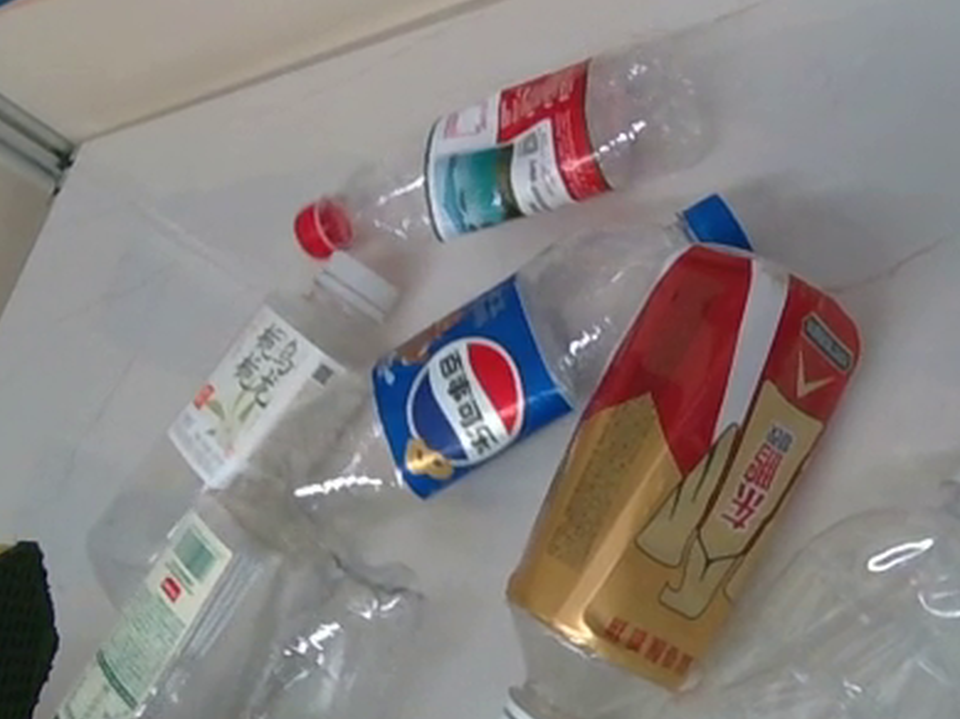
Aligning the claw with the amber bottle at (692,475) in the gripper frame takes 0.06 m right and 0.13 m down.
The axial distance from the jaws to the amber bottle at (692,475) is 0.17 m.
